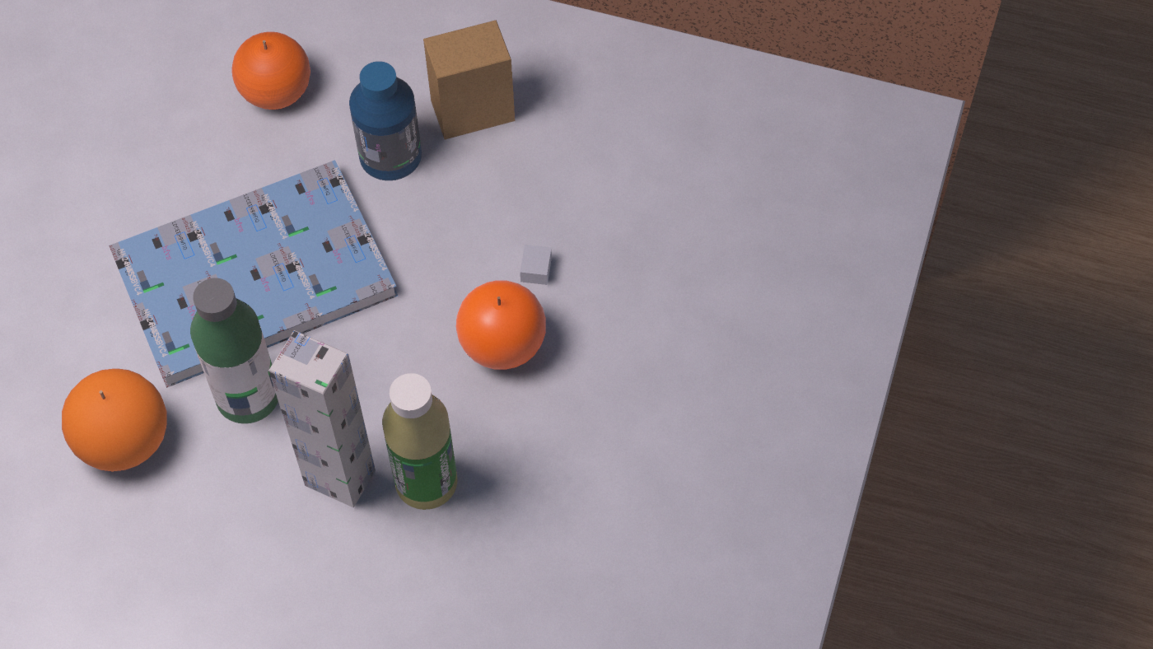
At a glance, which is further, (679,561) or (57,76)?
(57,76)

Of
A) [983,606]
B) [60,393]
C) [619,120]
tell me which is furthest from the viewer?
[983,606]

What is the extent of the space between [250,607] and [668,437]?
351 mm

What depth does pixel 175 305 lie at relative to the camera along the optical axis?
5.154ft

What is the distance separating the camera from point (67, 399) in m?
1.480

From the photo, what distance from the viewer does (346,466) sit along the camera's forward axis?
1.441 meters

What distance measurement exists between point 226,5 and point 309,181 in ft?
0.733

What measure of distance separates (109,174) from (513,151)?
349 millimetres

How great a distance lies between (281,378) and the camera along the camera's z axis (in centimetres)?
134.2

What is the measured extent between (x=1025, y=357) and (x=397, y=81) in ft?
3.234

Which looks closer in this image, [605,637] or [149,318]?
[605,637]

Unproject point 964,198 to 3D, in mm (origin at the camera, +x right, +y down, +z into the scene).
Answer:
(479, -155, 2367)

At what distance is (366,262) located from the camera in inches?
62.60

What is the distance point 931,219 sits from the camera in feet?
5.337

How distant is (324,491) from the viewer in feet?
4.913

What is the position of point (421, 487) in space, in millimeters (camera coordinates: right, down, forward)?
(-118, 125, 1463)

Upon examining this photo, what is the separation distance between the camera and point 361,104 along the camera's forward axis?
5.175ft
